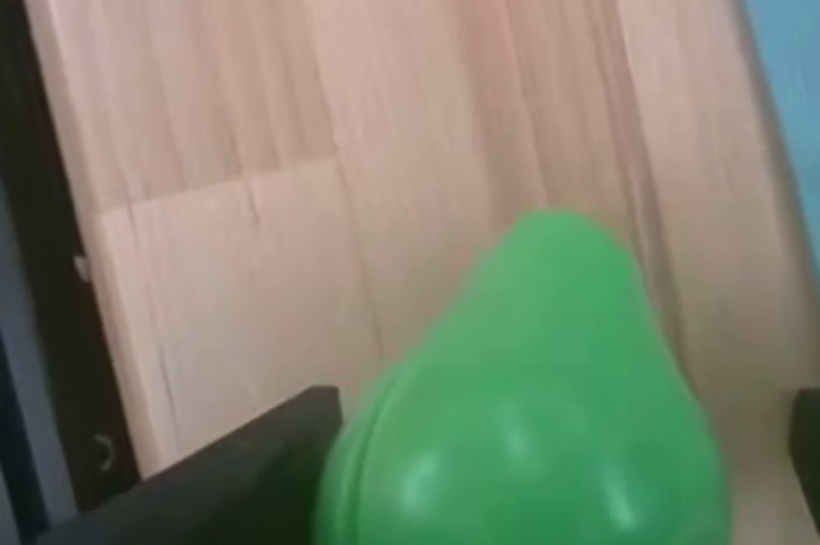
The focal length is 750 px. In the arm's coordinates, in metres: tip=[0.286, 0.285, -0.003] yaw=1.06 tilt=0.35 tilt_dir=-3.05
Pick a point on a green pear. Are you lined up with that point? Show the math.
Green pear: pixel (525, 504)
Going straight down, the gripper lands at: (587, 421)
Error right in the image ~ -0.003 m
Error up in the image ~ -0.001 m
Image right, in the arm's axes = (cos(yaw), sin(yaw)) = (cos(1.06), sin(1.06)) = (0.489, 0.872)
Image up, in the arm's axes = (-sin(yaw), cos(yaw)) = (-0.872, 0.489)
Move = error right * image right + error up * image up = -0.003 * (0.489, 0.872) + (-0.001) * (-0.872, 0.489) = (-0.001, -0.003) m
Target = tip + move = (0.286, 0.285) + (-0.001, -0.003) = (0.285, 0.282) m
Length of the move = sqrt((-0.001)**2 + (-0.003)**2) = 0.003 m
Lined up (within 0.02 m)? 0.003 < 0.02, so yes
